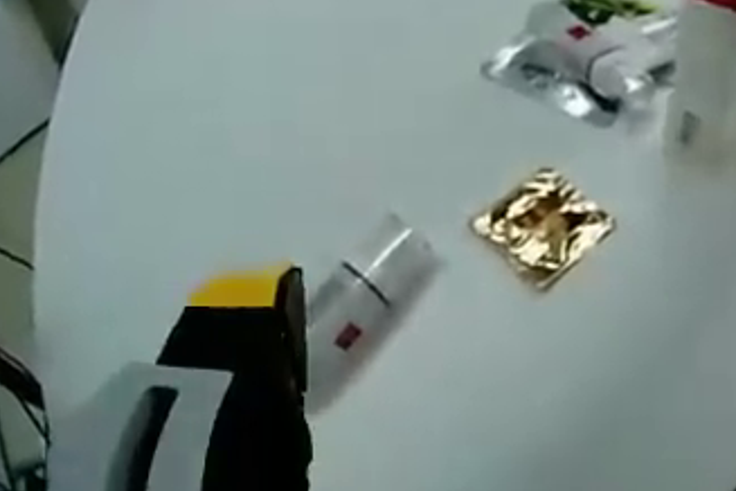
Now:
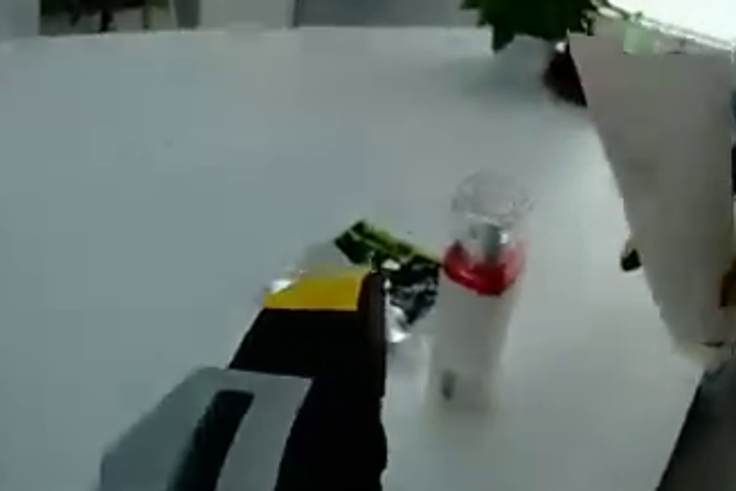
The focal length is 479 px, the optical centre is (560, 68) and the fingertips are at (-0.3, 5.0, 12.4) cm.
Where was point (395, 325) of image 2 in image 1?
[629, 75]
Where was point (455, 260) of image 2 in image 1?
out of view
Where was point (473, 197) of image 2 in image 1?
out of view
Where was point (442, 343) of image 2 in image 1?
[680, 85]
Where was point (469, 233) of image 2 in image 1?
out of view
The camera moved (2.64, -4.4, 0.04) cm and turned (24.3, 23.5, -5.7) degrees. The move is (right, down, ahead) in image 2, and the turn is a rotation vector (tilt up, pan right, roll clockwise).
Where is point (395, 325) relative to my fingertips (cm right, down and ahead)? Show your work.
In image 1: (629, 75)
Lens distortion: too large to triangulate
Depth by eye ≈ 29.9 cm
Right of the camera ≈ -12.2 cm
Down from the camera ≈ 18.8 cm
From the fingertips = (right, down, depth) - fingertips = (-12.2, 18.8, 29.9) - (-0.3, 5.0, 12.4) = (-11.9, 13.8, 17.5) cm
Between the fingers? no
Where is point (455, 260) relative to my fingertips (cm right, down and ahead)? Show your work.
In image 1: out of view, so can't triangulate
Depth by eye ≈ 23.8 cm
Right of the camera ≈ -5.6 cm
Down from the camera ≈ 10.3 cm
From the fingertips = (right, down, depth) - fingertips = (-5.6, 10.3, 23.8) - (-0.3, 5.0, 12.4) = (-5.3, 5.3, 11.4) cm
Between the fingers? no
